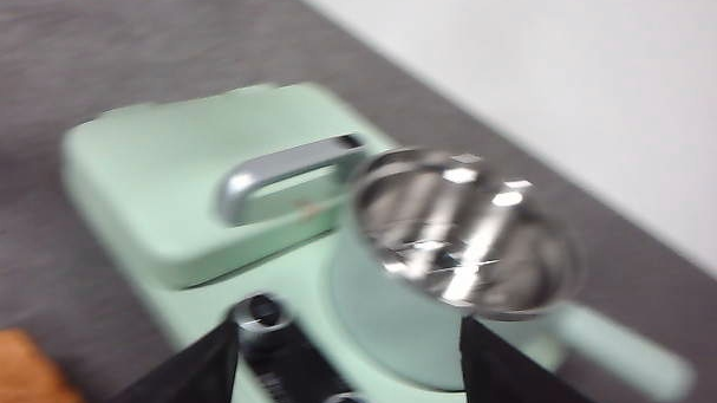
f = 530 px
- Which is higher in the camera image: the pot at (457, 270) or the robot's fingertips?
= the pot at (457, 270)
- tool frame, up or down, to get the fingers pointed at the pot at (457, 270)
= down
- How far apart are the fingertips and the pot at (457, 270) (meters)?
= 0.299
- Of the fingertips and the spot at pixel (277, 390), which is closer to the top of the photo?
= the fingertips
